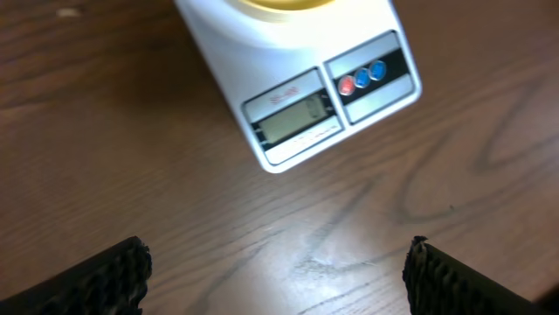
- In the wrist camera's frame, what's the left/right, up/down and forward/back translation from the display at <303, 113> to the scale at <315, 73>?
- right: 0.9 centimeters, up: 3.1 centimeters and back: 0.3 centimeters
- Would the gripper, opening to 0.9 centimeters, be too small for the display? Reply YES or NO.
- YES
